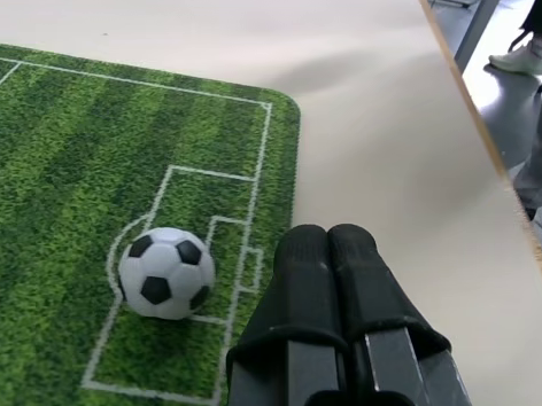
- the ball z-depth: 11 cm.
